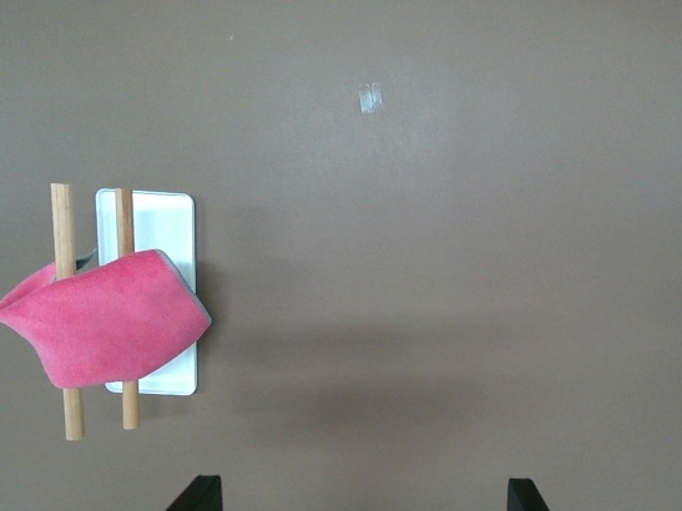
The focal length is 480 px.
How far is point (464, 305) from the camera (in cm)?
58.5
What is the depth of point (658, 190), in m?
0.569
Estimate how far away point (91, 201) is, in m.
0.544
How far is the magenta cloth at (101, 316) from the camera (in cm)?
42.1
